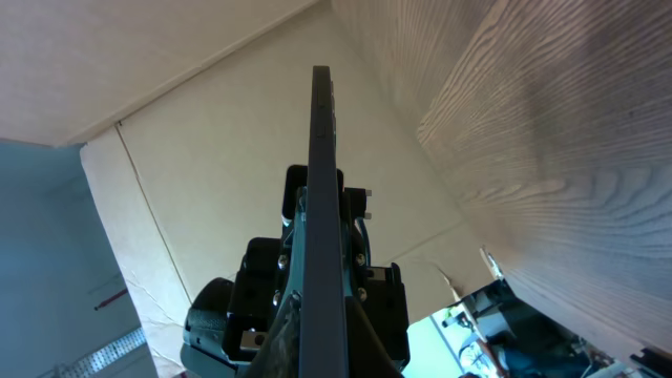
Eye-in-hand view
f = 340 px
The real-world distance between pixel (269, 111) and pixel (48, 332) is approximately 283.2 centimeters.
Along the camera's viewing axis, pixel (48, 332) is 249.5 centimeters out.
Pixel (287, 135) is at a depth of 85.2 centimeters.
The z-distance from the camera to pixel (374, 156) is 81.9 centimeters.
